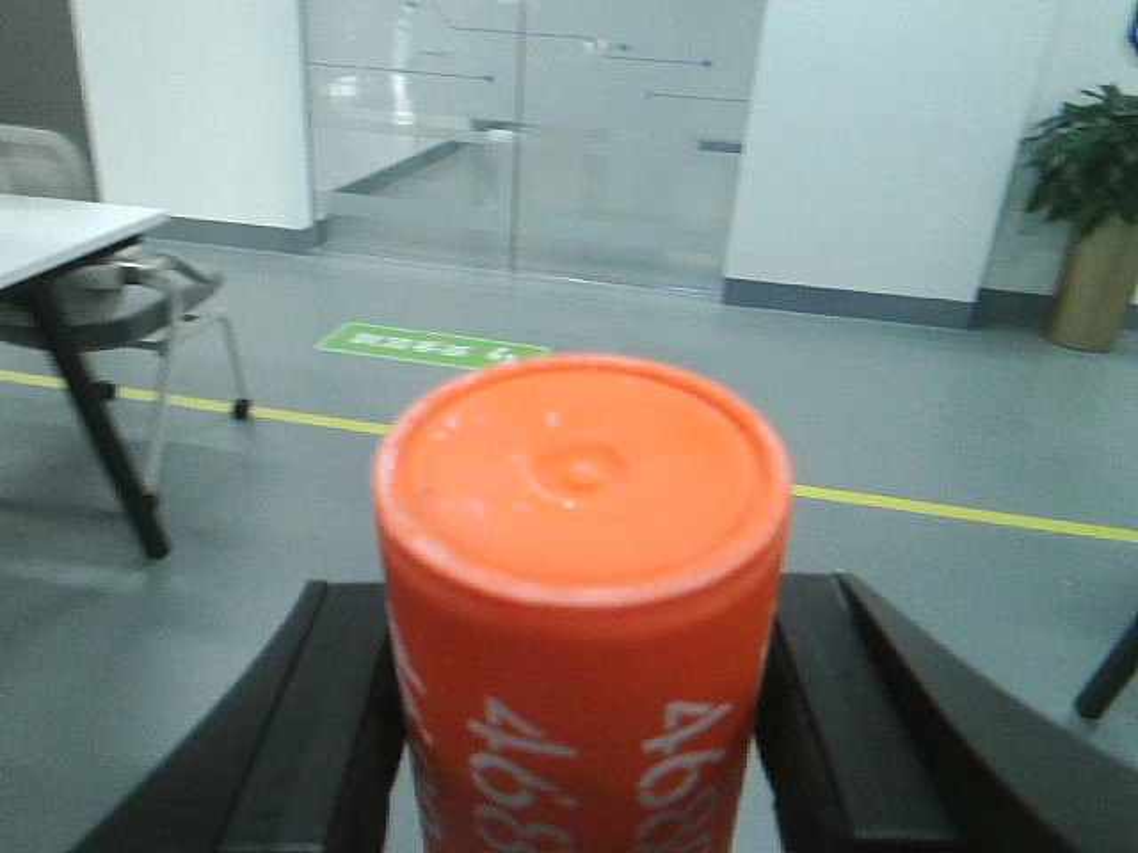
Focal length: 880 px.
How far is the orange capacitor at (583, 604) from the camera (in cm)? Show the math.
Actual size ≈ 3.8 cm
Opposite edges: (386, 604), (776, 604)
Size in the image = 776 − 386 = 390 px
Depth = focal length × actual size ÷ size in the image = 880 × 3.8 ÷ 390 = 8.6 cm
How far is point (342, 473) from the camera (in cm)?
217.7
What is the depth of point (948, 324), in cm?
337.6
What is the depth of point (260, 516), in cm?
199.2
